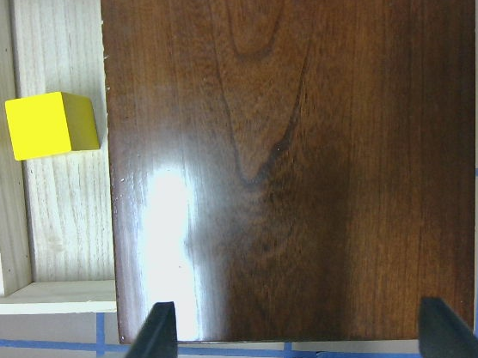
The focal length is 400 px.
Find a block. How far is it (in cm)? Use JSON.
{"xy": [53, 123], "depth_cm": 32.2}
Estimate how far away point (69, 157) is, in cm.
37.5
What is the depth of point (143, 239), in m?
0.288
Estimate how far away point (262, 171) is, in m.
0.284
